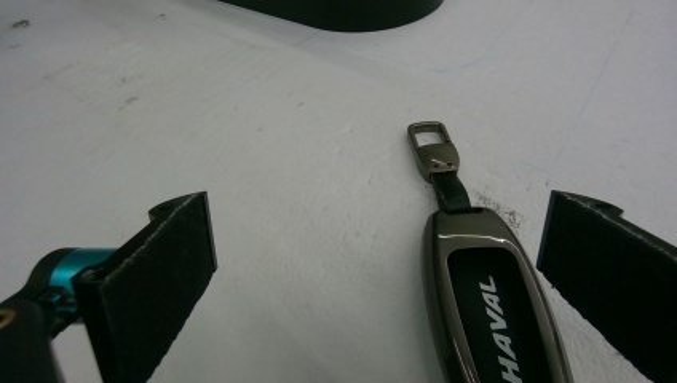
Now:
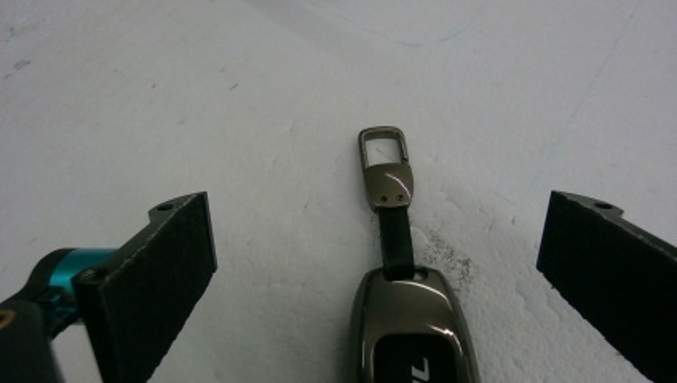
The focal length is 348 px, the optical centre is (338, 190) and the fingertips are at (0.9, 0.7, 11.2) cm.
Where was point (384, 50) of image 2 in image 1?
[418, 75]
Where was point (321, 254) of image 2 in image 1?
[387, 213]
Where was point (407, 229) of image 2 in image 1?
[460, 183]
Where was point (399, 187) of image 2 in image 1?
[448, 158]
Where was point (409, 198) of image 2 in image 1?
[457, 165]
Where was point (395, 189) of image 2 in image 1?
[444, 159]
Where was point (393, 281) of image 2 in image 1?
[455, 215]
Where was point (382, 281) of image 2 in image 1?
[445, 216]
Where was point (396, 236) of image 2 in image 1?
[451, 189]
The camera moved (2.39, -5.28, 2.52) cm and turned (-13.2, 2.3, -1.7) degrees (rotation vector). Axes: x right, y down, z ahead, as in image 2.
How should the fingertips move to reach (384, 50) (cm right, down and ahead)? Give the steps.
In image 1: (418, 75)
Lens distortion: small
Corrected for the turn = (418, 75) rotated by (13.2, -2.3, 1.7) degrees = (416, -19)
Disparity in y = -19 - 50 = -69 px
Pixels from centre = -19 - 190 = -209 px
Depth = (focal length × move down - pixels from centre × move ahead) / disparity = (348 × (-5.28) - (-209) × 2.52) / (-69) = (-1837.44 - (-526.68)) / (-69) = -1310.76 / (-69) = 19.0 cm
Right of the camera = (x - centre x) × depth / focal length = (384 - 338) × 19.0 / 348 = 2.5 cm
Down from the camera = (y - centre y) × depth / focal length = (50 - 190) × 19.0 / 348 = -7.6 cm
Offset = (right, down, depth) - fingertips = (2.5, -7.6, 19.0) - (0.9, 0.7, 11.2) = (1.6, -8.3, 7.8) cm
Between the fingers? no
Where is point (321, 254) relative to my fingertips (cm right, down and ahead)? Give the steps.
In image 1: (387, 213)
Lens distortion: small
Corrected for the turn = (387, 213) rotated by (13.2, -2.3, 1.7) degrees = (374, 134)
Disparity in y = 134 - 254 = -120 px
Pixels from centre = 134 - 190 = -56 px
Depth = (focal length × move down - pixels from centre × move ahead) / disparity = (348 × (-5.28) - (-56) × 2.52) / (-120) = (-1837.44 - (-141.12)) / (-120) = -1696.32 / (-120) = 14.1 cm
Right of the camera = (x - centre x) × depth / focal length = (321 - 338) × 14.1 / 348 = -0.7 cm
Down from the camera = (y - centre y) × depth / focal length = (254 - 190) × 14.1 / 348 = 2.6 cm
Offset = (right, down, depth) - fingertips = (-0.7, 2.6, 14.1) - (0.9, 0.7, 11.2) = (-1.6, 1.9, 2.9) cm
Between the fingers? no
